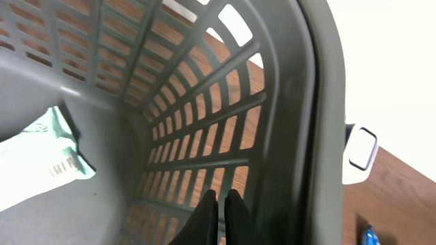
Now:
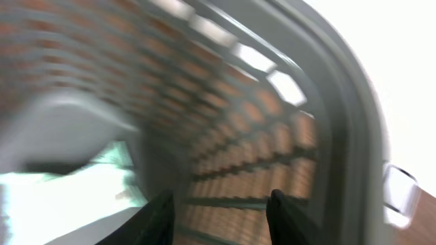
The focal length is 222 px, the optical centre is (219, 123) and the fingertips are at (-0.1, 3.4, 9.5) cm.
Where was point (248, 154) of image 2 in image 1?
[200, 109]
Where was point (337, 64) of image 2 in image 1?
out of view
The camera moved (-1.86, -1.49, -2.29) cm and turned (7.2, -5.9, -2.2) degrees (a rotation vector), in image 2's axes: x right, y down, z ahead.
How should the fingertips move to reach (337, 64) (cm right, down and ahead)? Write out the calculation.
In image 1: out of view, so can't triangulate
Depth: about 12.8 cm
Right of the camera = (x - centre x) * depth / focal length = (337 - 219) * 12.8 / 222 = 6.8 cm
Down from the camera = (y - centre y) * depth / focal length = (64 - 123) * 12.8 / 222 = -3.4 cm
Offset = (right, down, depth) - fingertips = (6.8, -3.4, 12.8) - (-0.1, 3.4, 9.5) = (6.9, -6.8, 3.3) cm
Between the fingers? no
